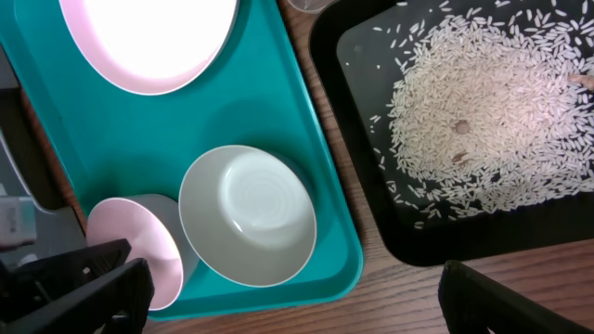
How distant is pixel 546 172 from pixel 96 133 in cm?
41.5

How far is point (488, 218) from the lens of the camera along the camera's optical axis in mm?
223

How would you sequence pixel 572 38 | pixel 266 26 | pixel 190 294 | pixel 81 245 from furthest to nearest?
1. pixel 81 245
2. pixel 190 294
3. pixel 266 26
4. pixel 572 38

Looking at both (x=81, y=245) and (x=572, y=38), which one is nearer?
(x=572, y=38)

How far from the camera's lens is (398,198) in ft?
0.795

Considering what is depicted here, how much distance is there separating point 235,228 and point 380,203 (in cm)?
14.1

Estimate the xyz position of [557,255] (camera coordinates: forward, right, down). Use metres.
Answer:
(0.218, 0.192, 0.066)

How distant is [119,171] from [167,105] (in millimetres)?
106

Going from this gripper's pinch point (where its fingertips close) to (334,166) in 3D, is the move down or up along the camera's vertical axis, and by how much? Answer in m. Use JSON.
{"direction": "up", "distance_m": 0.034}

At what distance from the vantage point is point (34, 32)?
326 mm

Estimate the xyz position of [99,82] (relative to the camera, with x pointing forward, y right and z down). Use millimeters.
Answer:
(313, -204, -88)

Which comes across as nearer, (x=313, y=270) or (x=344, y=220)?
(x=344, y=220)

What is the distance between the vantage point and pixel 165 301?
0.298m

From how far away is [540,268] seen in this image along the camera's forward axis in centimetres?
22.4

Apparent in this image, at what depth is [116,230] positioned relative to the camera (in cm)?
32.7

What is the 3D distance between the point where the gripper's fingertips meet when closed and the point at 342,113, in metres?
0.161

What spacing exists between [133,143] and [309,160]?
195 mm

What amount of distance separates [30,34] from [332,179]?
0.368 meters

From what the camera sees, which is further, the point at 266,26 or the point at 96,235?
the point at 96,235

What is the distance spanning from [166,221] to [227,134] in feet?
0.338

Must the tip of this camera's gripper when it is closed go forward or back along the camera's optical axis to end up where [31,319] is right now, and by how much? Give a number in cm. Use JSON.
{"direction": "back", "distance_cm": 3.6}

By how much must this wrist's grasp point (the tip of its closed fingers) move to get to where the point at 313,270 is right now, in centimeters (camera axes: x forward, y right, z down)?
(19.0, 1.8, 6.4)

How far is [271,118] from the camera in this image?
0.261 meters

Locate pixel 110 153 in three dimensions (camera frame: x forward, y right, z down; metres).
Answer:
(0.332, -0.204, -0.013)

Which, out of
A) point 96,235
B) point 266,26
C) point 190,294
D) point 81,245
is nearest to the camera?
point 266,26

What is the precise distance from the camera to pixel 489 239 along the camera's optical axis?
0.678ft

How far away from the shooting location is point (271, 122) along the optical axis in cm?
26.1
